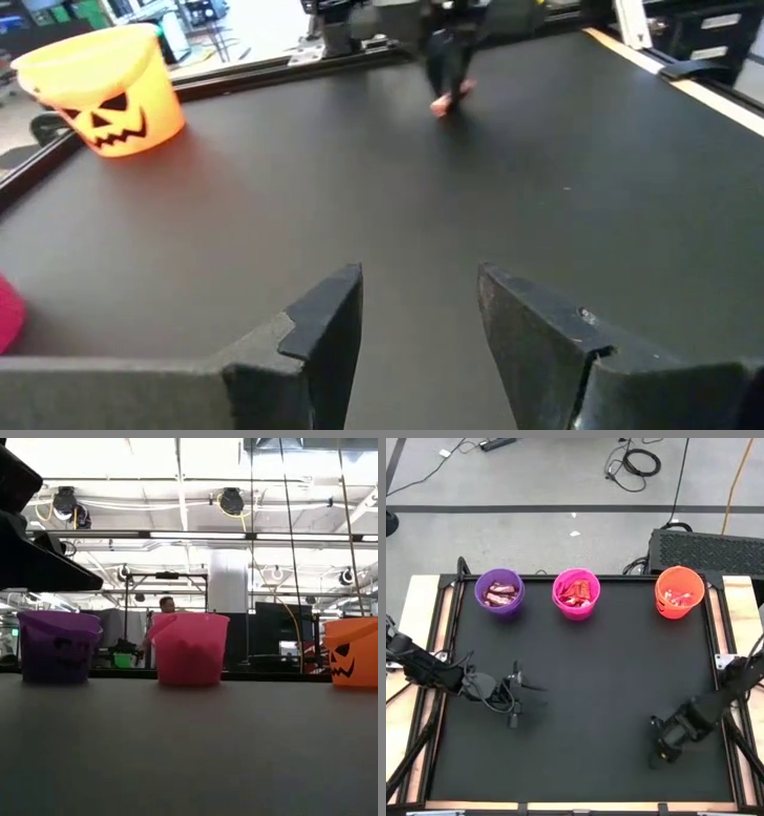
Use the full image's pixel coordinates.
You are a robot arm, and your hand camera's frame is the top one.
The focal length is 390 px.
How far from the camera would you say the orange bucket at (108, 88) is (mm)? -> 412mm
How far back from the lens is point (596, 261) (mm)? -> 231mm
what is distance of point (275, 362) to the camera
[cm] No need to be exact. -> 6cm
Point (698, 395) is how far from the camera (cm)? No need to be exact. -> 4cm
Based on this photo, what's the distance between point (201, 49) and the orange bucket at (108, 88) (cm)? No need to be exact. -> 377cm
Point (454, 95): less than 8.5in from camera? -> No
